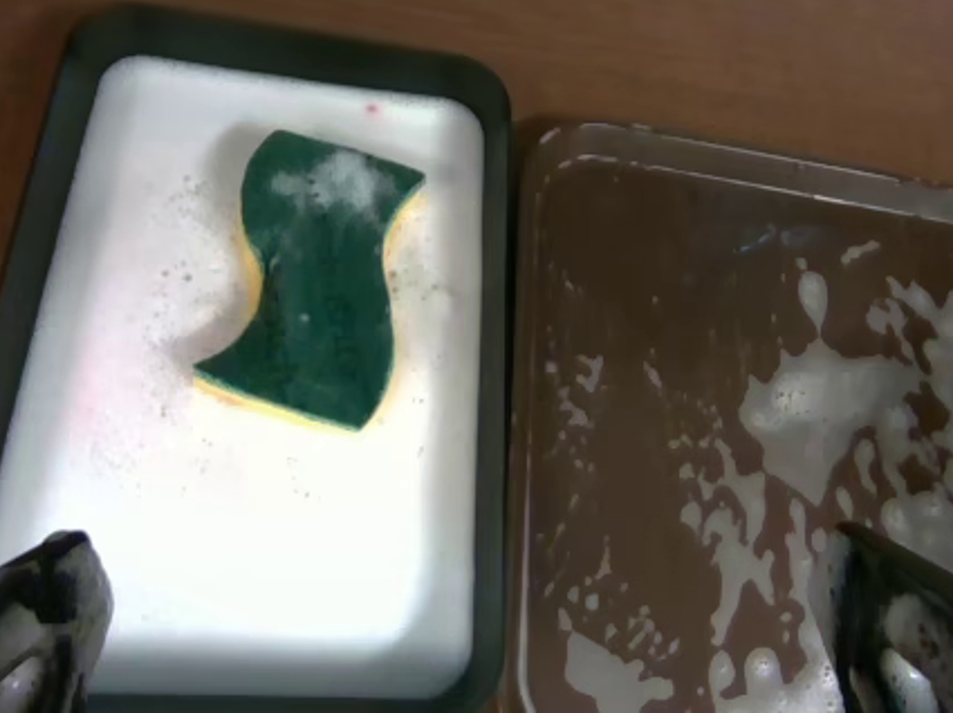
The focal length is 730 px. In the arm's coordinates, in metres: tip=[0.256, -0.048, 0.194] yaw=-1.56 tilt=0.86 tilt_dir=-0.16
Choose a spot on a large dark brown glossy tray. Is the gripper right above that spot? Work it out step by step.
Large dark brown glossy tray: at (676, 227)
Spot straight below the gripper: (356, 591)
Gap right in the picture ≈ 0.151 m
Gap up in the picture ≈ 0.175 m
Picture right, in the arm's axes = (cos(yaw), sin(yaw)) = (cos(-1.56), sin(-1.56)) = (0.011, -1.000)
Picture up, in the arm's axes = (-sin(yaw), cos(yaw)) = (1.000, 0.011)
Move = gap right × picture right + gap up × picture up = 0.151 × (0.011, -1.000) + 0.175 × (1.000, 0.011) = (0.177, -0.149) m
Target = tip + move = (0.256, -0.048) + (0.177, -0.149) = (0.433, -0.197) m
Length of the move = √(0.177² + (-0.149)²) = 0.231 m
Lined up (within 0.02 m)? 0.231 ≥ 0.02, so no
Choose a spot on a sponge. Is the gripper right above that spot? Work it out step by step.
Sponge: at (308, 364)
Spot straight below the gripper: (356, 591)
Gap right in the picture ≈ -0.025 m
Gap up in the picture ≈ 0.080 m
Picture right, in the arm's axes = (cos(yaw), sin(yaw)) = (cos(-1.56), sin(-1.56)) = (0.011, -1.000)
Picture up, in the arm's axes = (-sin(yaw), cos(yaw)) = (1.000, 0.011)
Move = gap right × picture right + gap up × picture up = -0.025 × (0.011, -1.000) + 0.080 × (1.000, 0.011) = (0.080, 0.026) m
Target = tip + move = (0.256, -0.048) + (0.080, 0.026) = (0.336, -0.022) m
Length of the move = √(0.080² + 0.026²) = 0.084 m
Lined up (within 0.02 m)? 0.084 ≥ 0.02, so no
